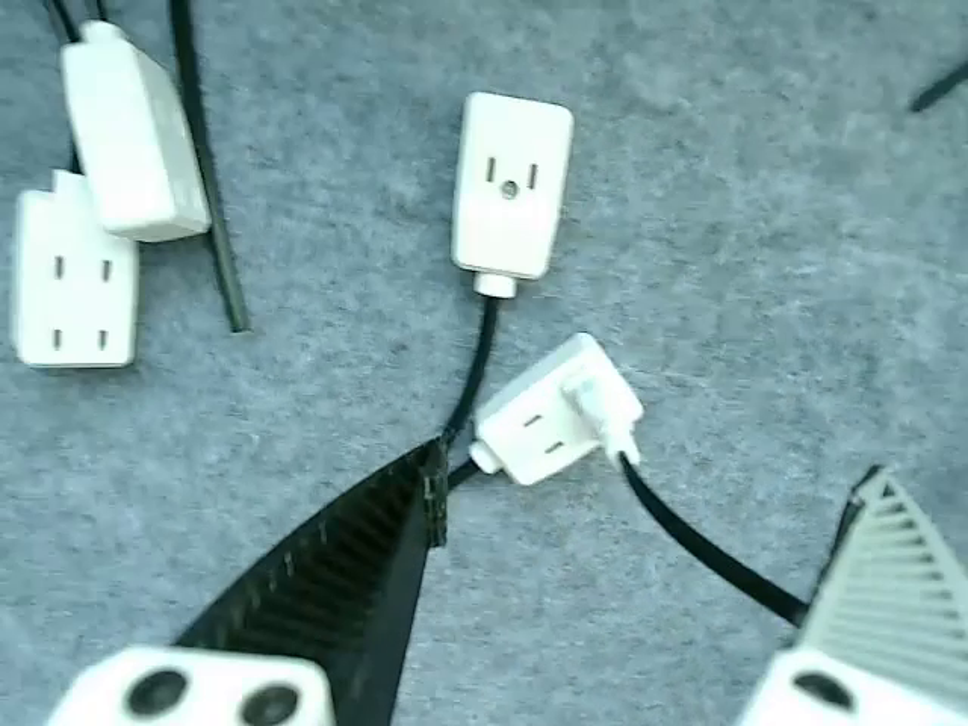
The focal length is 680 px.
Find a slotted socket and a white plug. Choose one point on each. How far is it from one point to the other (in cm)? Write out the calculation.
Slotted socket: pixel (65, 295), depth ≈ 19.1 cm
White plug: pixel (601, 406), depth ≈ 20.2 cm
Offset in the image plane ≈ 15.4 cm
Depth offset = 20.2 - 19.1 = 1.1 cm
Straight-line distance = sqrt(offset in the image plane^2 + depth offset^2) = sqrt(15.4^2 + 1.1^2) = 15.4 cm
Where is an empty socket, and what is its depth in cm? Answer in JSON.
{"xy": [511, 183], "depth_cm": 19.1}
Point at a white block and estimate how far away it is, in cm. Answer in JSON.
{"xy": [127, 136], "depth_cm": 17.4}
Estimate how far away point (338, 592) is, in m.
0.093
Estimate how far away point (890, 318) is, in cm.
22.5
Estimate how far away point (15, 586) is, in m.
0.256
